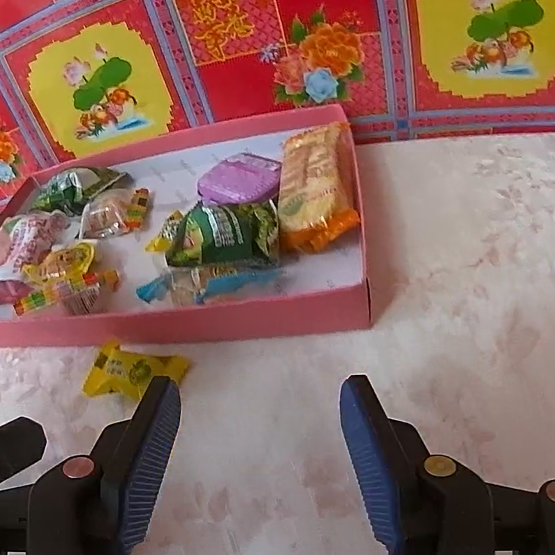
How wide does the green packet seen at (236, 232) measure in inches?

1.1 inches

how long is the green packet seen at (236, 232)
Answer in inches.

2.0 inches

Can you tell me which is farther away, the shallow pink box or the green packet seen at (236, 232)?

the green packet

